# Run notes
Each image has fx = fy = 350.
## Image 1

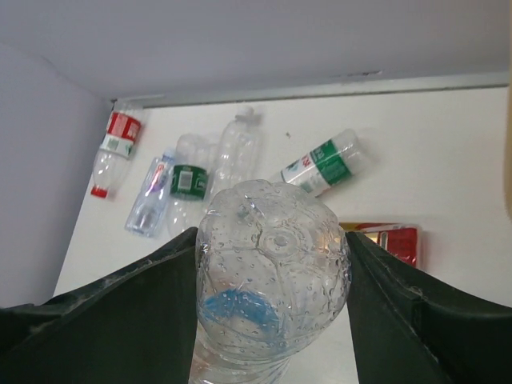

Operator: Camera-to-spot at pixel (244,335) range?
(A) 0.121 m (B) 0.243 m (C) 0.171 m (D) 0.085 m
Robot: A
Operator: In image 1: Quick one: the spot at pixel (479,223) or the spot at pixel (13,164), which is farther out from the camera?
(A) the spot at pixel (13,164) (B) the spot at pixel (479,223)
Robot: A
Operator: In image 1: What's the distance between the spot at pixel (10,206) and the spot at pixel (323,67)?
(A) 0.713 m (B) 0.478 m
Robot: A
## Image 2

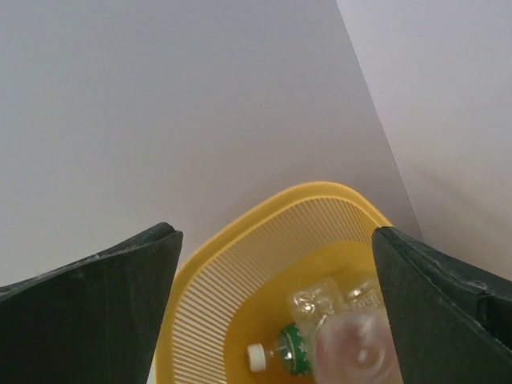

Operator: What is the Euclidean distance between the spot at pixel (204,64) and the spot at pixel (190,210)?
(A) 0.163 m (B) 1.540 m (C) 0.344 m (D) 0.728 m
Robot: A
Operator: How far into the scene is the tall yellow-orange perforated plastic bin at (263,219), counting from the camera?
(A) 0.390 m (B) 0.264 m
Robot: A
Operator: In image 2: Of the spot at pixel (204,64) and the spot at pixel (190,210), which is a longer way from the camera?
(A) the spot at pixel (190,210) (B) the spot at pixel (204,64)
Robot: A
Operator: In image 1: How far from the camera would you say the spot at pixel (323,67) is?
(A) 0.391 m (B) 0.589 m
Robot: B
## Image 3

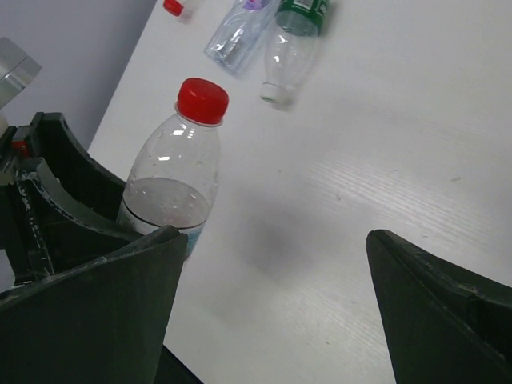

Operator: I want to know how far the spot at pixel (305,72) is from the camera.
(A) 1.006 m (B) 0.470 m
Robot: B
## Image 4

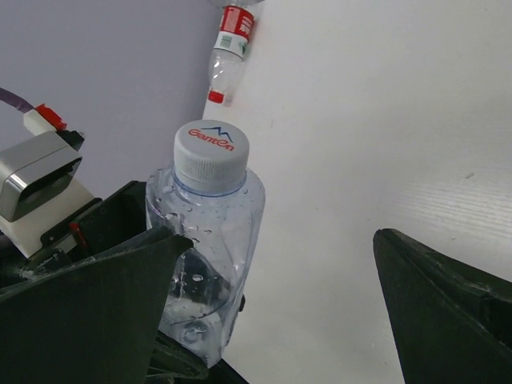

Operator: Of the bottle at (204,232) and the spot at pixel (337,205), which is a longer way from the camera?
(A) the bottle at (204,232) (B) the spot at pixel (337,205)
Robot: B
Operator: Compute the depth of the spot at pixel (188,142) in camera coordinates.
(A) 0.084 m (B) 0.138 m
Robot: B
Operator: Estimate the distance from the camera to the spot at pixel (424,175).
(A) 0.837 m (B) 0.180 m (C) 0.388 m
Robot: C
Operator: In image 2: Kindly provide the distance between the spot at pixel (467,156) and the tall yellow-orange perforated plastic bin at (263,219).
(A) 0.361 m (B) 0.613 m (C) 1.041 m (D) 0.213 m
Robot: D
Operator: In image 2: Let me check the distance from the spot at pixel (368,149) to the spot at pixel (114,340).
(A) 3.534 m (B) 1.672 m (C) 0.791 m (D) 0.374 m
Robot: D
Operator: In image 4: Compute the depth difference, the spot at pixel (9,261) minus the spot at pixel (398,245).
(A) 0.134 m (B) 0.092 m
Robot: A
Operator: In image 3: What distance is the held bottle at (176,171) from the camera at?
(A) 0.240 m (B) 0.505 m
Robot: A
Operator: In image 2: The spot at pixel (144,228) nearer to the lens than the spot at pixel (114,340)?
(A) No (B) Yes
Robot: A
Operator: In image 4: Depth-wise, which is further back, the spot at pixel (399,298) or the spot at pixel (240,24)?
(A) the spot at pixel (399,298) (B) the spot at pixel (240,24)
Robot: B
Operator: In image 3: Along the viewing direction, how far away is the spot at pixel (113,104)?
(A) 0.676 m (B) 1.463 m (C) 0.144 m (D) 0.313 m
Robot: A
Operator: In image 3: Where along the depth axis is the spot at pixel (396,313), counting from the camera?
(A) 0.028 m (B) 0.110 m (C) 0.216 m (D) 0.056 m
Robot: B
